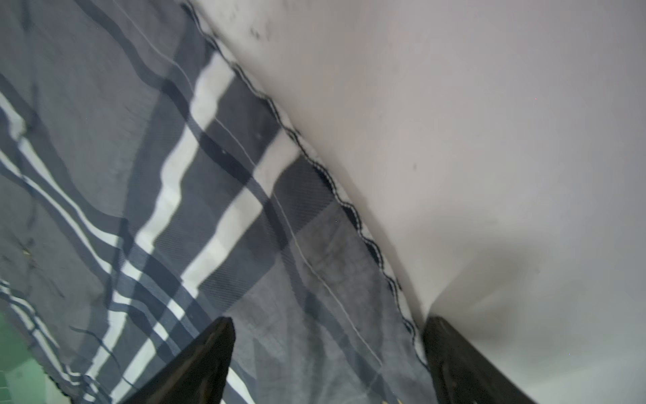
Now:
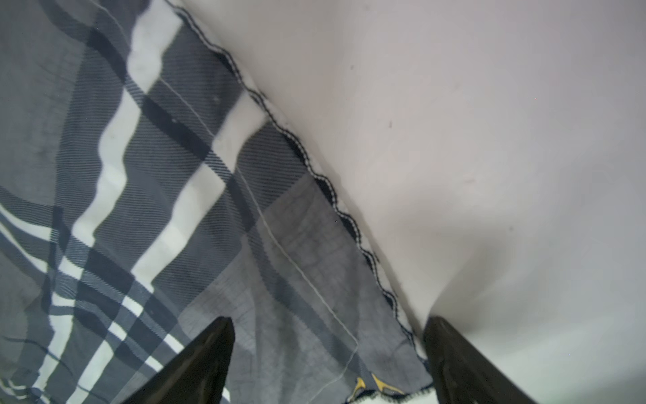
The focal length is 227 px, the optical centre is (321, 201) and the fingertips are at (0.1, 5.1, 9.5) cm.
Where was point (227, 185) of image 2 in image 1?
[264, 207]
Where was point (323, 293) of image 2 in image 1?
[347, 309]
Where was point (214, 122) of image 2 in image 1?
[256, 154]
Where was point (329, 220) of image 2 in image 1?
[354, 243]
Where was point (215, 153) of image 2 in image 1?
[255, 179]
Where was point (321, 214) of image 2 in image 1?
[347, 238]
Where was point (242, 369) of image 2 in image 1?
[270, 376]
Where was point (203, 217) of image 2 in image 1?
[242, 234]
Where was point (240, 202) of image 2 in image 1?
[275, 223]
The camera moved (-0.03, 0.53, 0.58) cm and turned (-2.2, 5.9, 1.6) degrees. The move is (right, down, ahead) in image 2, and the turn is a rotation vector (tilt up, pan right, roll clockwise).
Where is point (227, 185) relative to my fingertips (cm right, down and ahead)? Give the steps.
Match in image 1: (264, 207)
Lens distortion: small, but non-square pixels can throw off triangulation
Depth ≈ 9.4 cm
Right of the camera = (x - centre x) · depth / focal length = (227 - 321) · 9.4 / 227 = -3.9 cm
Down from the camera = (y - centre y) · depth / focal length = (185 - 201) · 9.4 / 227 = -0.7 cm
Offset = (right, down, depth) - fingertips = (-3.9, -0.7, 9.4) - (0.1, 5.1, 9.5) = (-4.0, -5.8, -0.1) cm
Would closing now pinch that exact spot? no
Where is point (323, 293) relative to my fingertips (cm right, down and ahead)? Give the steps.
Match in image 1: (347, 309)
Lens distortion: small
Without the rotation = (347, 309) rotated by (2.2, -5.9, -1.6) degrees = (326, 297)
Shift in y = 297 - 293 = 4 px, too small to triangulate
Depth ≈ 10.0 cm
Right of the camera ≈ 0.1 cm
Down from the camera ≈ 3.8 cm
Offset = (right, down, depth) - fingertips = (0.1, 3.8, 10.0) - (0.1, 5.1, 9.5) = (0.0, -1.3, 0.5) cm
Would closing now pinch that exact spot? maybe
